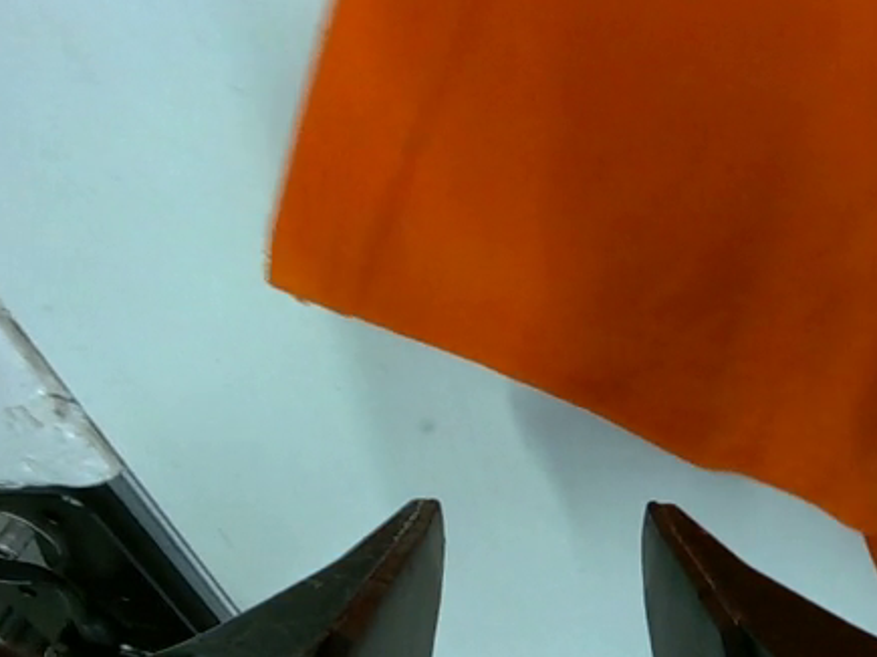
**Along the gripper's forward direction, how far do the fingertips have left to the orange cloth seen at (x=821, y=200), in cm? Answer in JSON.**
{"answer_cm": 2.6}

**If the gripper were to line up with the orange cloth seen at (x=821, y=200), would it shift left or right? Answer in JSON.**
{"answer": "right"}

